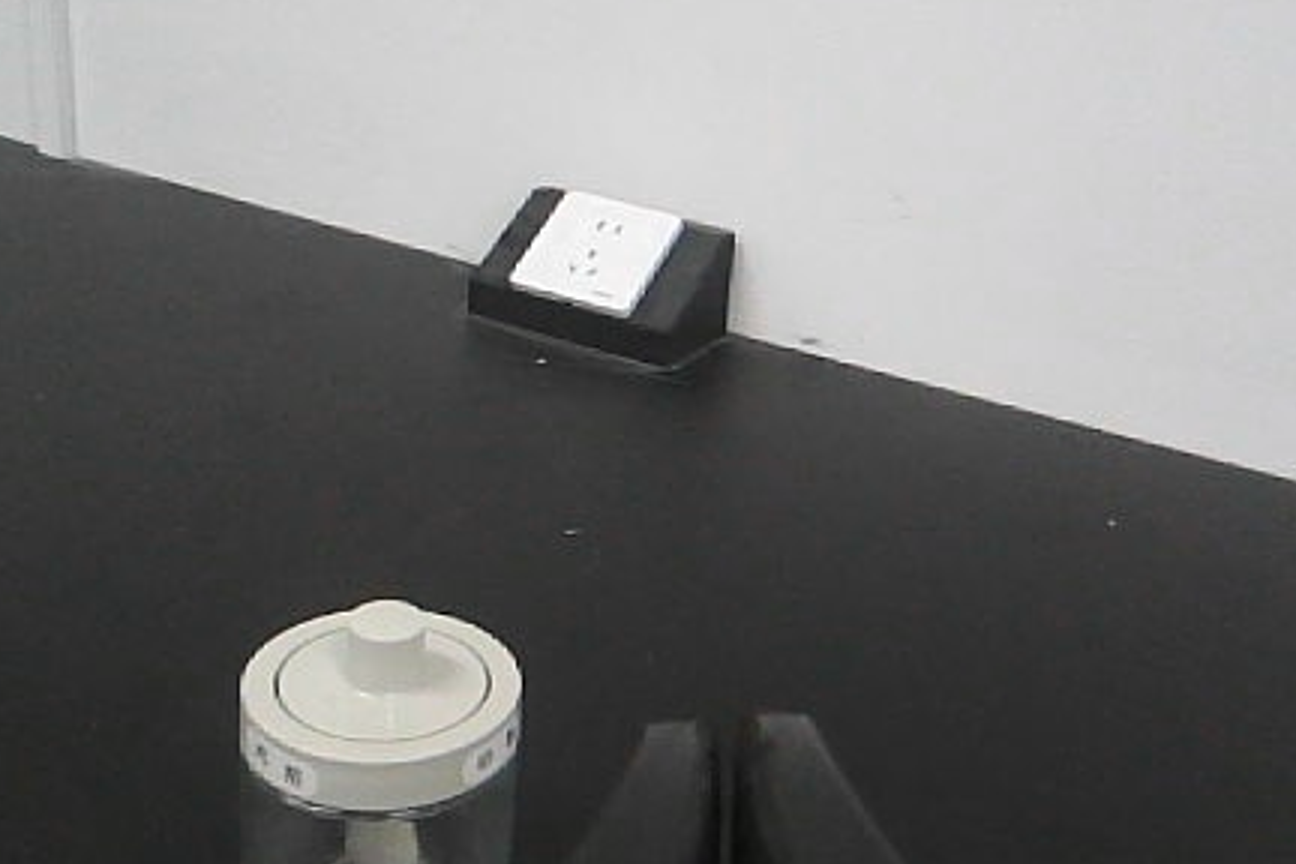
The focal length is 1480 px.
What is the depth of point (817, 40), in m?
0.878
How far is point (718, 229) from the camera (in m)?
0.942
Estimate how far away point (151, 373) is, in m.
0.808
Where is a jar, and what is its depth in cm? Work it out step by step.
Pixel: (382, 703)
Edges: (244, 780), (514, 780)
Apparent span = 514 - 244 = 270 px
True span: about 7.6 cm
Distance from the camera = focal length * true span / apparent span = 1480 * 7.6 / 270 = 41.7 cm
